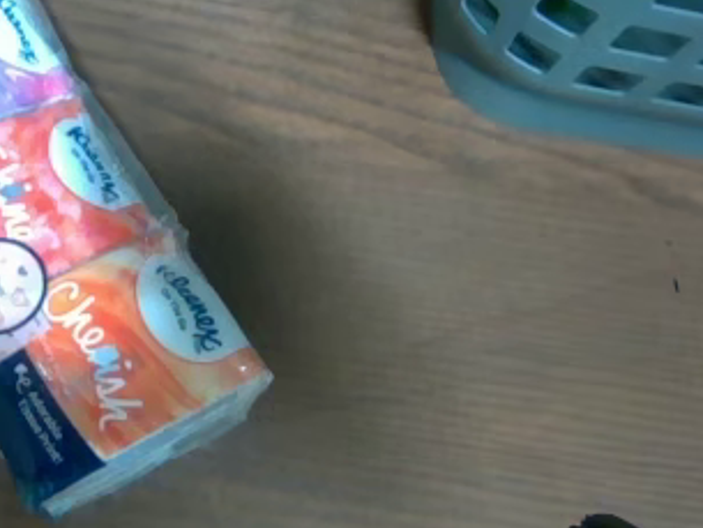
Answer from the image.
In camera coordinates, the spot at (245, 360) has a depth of 8.1 inches.
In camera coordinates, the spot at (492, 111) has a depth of 13.3 inches.
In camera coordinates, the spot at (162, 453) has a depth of 8.2 inches.
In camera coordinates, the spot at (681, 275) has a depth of 13.2 inches.
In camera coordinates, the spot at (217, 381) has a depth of 7.9 inches.
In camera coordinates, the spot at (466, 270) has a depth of 12.0 inches.
